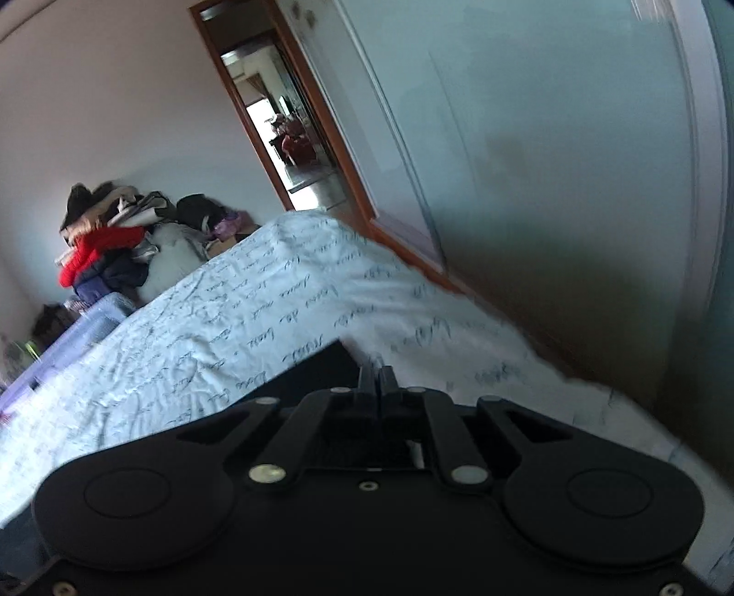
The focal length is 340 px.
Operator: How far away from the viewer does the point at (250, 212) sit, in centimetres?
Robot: 249.1 centimetres
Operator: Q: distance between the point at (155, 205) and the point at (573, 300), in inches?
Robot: 96.7 inches
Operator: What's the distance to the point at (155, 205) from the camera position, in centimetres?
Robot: 198.8 centimetres
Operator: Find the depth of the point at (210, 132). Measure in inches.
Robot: 84.0 inches
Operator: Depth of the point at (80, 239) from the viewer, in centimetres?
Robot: 165.4 centimetres
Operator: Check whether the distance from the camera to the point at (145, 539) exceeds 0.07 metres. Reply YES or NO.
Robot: NO
